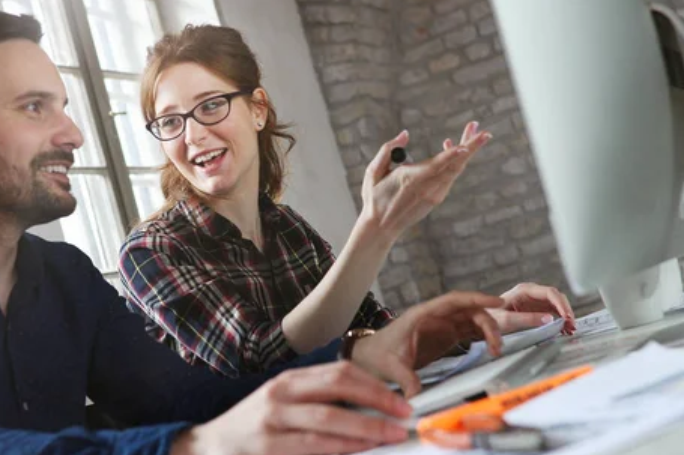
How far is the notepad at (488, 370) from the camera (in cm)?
80.2
